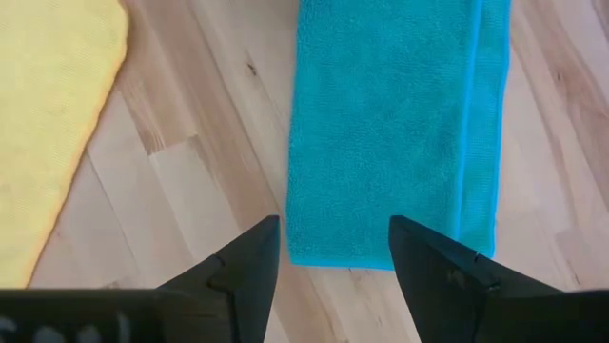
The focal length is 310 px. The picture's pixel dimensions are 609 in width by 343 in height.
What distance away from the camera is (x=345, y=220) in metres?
0.230

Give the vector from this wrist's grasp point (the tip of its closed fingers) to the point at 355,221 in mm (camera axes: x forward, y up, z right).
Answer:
(121, -17, 26)

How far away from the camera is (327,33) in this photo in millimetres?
229

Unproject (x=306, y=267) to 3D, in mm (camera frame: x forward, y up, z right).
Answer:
(239, -72, 1)

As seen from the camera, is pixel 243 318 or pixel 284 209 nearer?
pixel 243 318

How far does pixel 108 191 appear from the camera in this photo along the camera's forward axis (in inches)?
9.55

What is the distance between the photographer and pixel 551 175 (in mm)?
230

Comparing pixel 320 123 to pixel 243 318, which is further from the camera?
pixel 320 123

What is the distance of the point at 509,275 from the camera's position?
0.063 metres

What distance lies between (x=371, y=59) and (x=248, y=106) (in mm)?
98

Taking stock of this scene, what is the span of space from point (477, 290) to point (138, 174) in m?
0.246

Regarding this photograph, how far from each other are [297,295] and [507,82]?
22.7cm

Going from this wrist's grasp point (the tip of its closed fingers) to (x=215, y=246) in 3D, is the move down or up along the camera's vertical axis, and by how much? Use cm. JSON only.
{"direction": "down", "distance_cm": 3.8}

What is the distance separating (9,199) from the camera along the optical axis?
24.2 centimetres

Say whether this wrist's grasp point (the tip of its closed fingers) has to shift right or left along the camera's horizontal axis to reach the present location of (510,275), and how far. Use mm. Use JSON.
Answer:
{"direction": "right", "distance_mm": 32}

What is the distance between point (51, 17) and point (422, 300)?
1.036ft

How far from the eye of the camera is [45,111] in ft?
0.785

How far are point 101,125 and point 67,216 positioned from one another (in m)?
0.078

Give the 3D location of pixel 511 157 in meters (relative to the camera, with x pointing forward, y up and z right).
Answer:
(0.231, 0.012, 0.155)

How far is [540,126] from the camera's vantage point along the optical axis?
0.753 feet

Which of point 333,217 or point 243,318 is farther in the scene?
point 333,217

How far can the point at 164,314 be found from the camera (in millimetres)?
36

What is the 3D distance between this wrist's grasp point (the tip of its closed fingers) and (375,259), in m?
0.136

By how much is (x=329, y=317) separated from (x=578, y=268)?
0.192 metres

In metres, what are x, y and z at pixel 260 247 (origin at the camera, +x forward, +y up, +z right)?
(0.078, -0.018, -0.011)
